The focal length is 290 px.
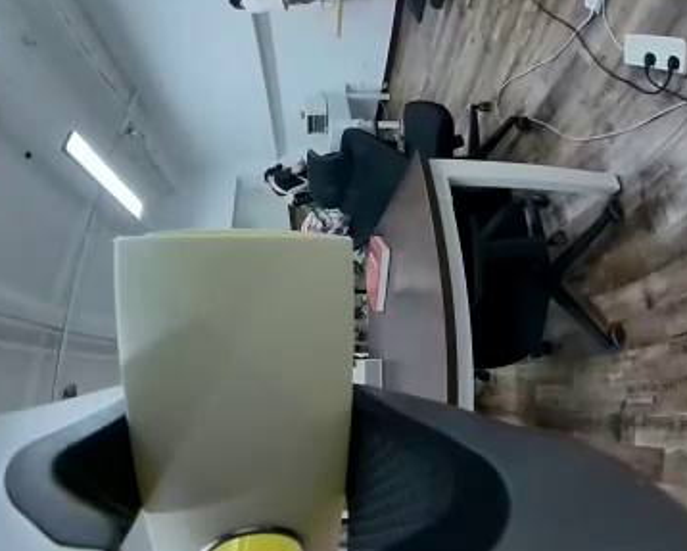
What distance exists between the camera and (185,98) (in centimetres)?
276.2

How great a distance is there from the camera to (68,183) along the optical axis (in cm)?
199.0

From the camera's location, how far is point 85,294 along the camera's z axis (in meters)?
2.401

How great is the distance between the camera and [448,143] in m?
1.263

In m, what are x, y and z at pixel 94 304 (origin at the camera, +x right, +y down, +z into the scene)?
(-2.840, 0.410, 2.568)

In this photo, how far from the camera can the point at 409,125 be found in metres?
1.438

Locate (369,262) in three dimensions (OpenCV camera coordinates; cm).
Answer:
(10.7, -5.4, 121.9)

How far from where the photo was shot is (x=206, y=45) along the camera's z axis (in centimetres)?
221.7

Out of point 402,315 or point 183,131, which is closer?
point 402,315

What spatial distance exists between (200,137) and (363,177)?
3395 mm

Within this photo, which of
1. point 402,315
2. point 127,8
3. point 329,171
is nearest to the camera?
point 402,315

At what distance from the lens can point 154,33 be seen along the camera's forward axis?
6.267 ft

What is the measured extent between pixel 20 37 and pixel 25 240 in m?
1.871

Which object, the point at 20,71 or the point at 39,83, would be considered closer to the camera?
the point at 20,71

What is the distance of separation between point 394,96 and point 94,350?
15.135 feet

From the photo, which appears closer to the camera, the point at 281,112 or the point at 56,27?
the point at 56,27

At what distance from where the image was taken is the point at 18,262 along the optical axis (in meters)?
1.491

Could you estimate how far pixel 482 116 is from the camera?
1.607 metres

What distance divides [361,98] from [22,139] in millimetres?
3689

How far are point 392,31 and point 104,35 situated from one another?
3.022 meters

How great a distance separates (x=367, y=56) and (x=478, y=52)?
68.93 inches

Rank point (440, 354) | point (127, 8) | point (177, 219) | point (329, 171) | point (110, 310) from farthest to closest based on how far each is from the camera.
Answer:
1. point (177, 219)
2. point (110, 310)
3. point (127, 8)
4. point (329, 171)
5. point (440, 354)

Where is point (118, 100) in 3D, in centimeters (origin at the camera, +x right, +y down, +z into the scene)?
(-232.8, -192.2, 215.9)
